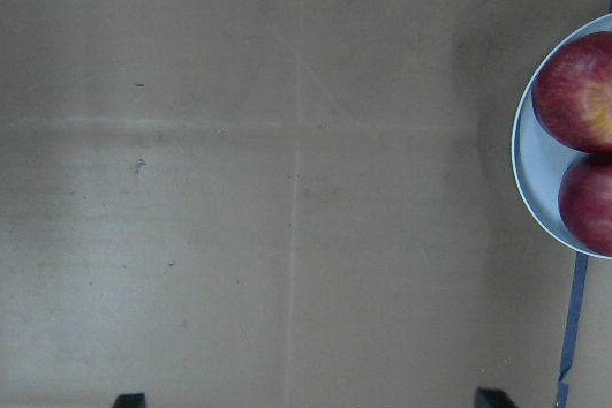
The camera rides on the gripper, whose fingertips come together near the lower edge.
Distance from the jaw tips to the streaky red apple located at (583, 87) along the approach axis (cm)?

around 18.4 cm

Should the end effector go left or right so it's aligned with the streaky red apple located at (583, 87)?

right

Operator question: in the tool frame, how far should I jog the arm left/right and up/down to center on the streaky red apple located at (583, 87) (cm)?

right: 18.2 cm, up: 11.7 cm

